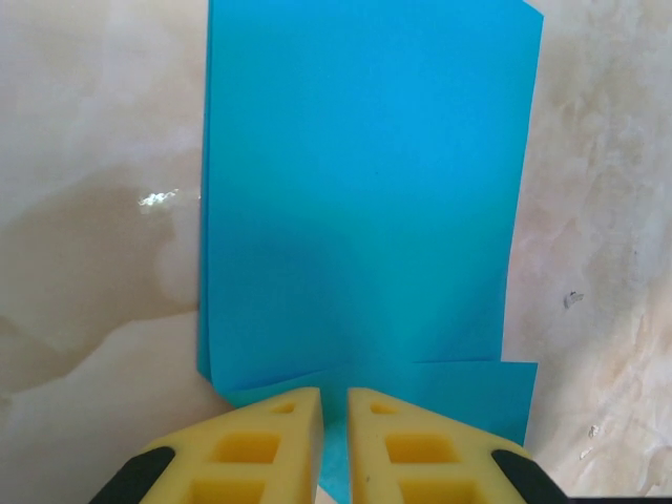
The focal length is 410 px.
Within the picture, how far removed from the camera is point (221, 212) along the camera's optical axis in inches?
3.02

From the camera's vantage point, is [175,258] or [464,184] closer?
[175,258]

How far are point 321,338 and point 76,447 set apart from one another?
0.05 meters

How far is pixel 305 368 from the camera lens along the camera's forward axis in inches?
3.61

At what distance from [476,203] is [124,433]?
101mm

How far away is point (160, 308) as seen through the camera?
0.239 feet

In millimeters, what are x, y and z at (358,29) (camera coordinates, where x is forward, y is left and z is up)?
(88, -6, 48)

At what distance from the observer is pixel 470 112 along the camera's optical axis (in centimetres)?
11.1

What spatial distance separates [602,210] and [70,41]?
178 millimetres

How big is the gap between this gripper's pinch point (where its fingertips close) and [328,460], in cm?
1.6

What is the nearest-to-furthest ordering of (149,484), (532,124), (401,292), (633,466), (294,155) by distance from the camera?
(149,484) < (294,155) < (401,292) < (532,124) < (633,466)

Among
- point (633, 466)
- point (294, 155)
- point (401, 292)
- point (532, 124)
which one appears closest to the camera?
point (294, 155)

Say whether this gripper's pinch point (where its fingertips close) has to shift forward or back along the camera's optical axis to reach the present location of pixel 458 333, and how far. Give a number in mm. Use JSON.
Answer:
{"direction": "forward", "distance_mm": 26}

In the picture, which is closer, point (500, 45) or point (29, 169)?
point (29, 169)

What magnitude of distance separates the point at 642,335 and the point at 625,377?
0.02 metres

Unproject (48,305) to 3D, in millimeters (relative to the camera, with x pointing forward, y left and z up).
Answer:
(63, 44, -8)

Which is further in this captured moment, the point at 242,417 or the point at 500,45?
the point at 500,45

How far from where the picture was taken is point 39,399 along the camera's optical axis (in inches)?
2.53

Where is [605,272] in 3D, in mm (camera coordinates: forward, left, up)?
(170, -114, -7)

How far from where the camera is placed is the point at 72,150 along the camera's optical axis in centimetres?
6.3

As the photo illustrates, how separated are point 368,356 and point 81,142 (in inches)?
2.93

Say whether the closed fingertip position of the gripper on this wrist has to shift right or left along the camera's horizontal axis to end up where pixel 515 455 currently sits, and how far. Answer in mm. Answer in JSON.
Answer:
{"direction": "right", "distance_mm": 28}

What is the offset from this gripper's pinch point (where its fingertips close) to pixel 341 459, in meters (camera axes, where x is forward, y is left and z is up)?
(0.007, -0.002, -0.015)

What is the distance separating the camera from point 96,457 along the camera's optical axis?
0.229 ft

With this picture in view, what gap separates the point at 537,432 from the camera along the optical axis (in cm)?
15.4

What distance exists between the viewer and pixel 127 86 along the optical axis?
0.07 m

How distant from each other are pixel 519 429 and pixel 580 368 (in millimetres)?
44
